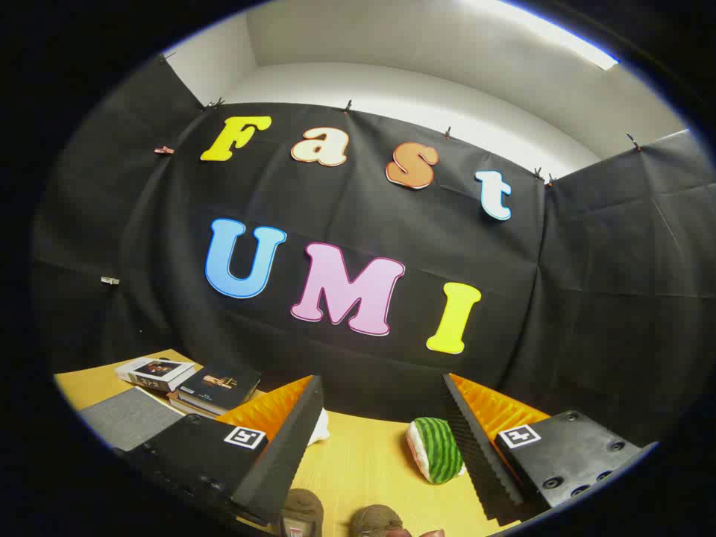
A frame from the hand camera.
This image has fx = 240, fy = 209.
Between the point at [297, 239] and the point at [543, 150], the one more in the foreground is the point at [297, 239].
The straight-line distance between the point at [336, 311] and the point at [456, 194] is 0.735 m.
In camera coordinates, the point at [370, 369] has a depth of 0.846 m.
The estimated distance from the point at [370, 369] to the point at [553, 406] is 0.747 m.
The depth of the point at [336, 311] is 0.865 m.
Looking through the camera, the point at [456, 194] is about 0.943 m away.
